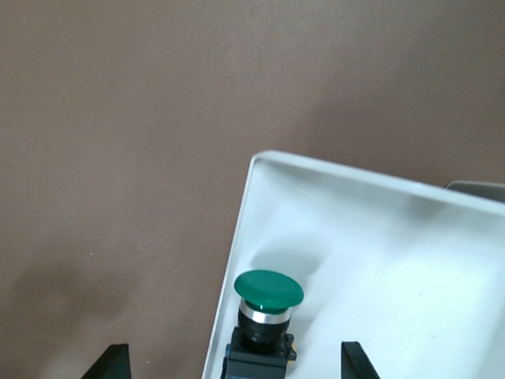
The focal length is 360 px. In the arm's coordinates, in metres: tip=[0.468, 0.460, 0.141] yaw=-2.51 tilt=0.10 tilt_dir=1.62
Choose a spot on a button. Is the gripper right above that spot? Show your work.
Button: pixel (261, 342)
Going straight down, the gripper lands at: (239, 326)
Error right in the picture ≈ 0.010 m
Error up in the picture ≈ -0.008 m
Picture right, in the arm's axes = (cos(yaw), sin(yaw)) = (cos(-2.51), sin(-2.51)) = (-0.807, -0.590)
Picture up, in the arm's axes = (-sin(yaw), cos(yaw)) = (0.590, -0.807)
Move = error right × picture right + error up × picture up = 0.010 × (-0.807, -0.590) + (-0.008) × (0.590, -0.807) = (-0.013, 0.001) m
Target = tip + move = (0.468, 0.460) + (-0.013, 0.001) = (0.455, 0.461) m
Distance to move = √((-0.013)² + 0.001²) = 0.013 m
Lined up (within 0.02 m)? 0.013 < 0.02, so yes
